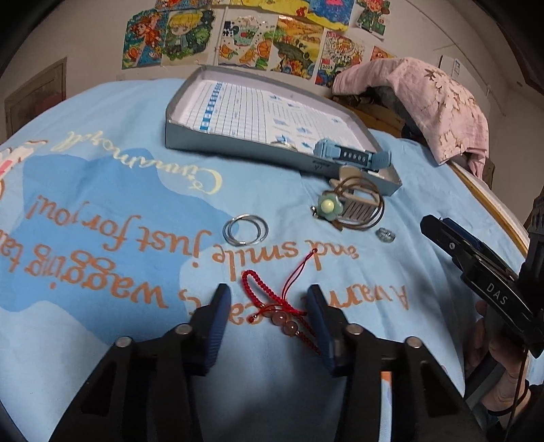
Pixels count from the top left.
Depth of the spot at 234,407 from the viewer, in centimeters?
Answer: 6.8
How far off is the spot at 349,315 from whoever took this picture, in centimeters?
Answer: 11.2
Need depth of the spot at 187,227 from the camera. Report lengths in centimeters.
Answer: 14.0
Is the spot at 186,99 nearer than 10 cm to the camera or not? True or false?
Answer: false
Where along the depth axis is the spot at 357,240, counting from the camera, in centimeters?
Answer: 18.0
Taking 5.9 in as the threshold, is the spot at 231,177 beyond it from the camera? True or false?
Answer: true
